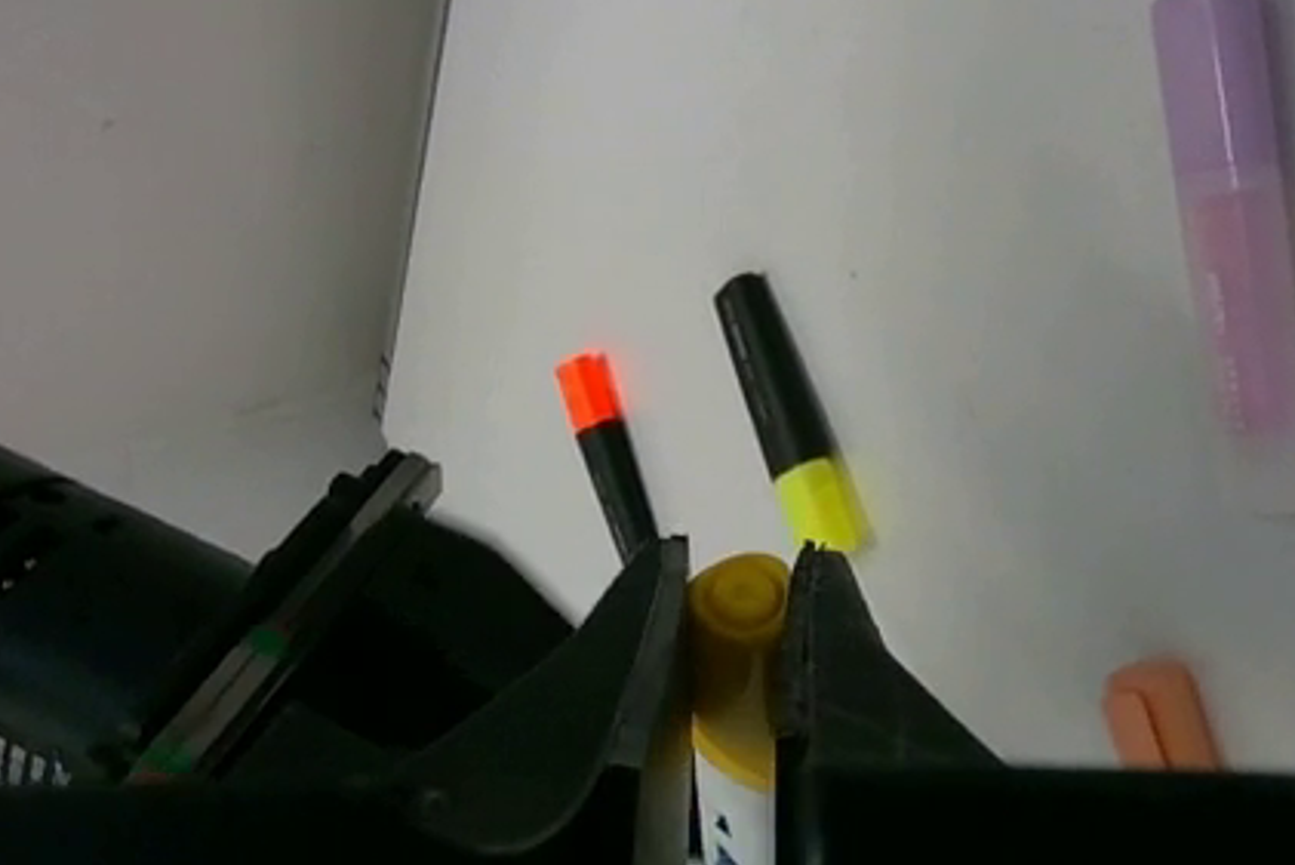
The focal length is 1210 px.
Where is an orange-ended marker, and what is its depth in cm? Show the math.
Pixel: (1155, 712)
Edge pixels: (1113, 736), (1200, 707)
Span in the image = sqrt((1200 - 1113)^2 + (736 - 707)^2) = 92 px
Actual span: about 2.4 cm
Depth = focal length * actual span / span in the image = 1210 * 2.4 / 92 = 31.6 cm
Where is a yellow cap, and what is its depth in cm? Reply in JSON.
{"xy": [736, 598], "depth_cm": 12.9}
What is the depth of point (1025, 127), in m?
0.320
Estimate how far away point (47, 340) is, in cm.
75.5
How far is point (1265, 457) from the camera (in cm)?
27.2
